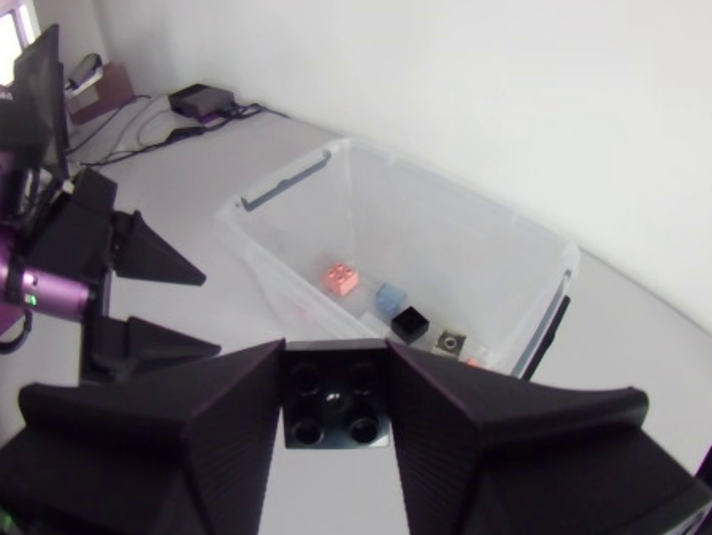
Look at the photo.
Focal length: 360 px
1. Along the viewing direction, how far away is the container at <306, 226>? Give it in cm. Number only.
40.1
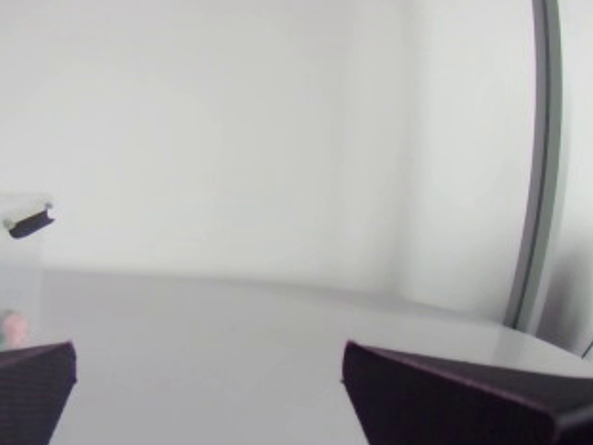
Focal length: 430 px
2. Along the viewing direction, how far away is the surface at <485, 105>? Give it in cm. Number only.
85.6
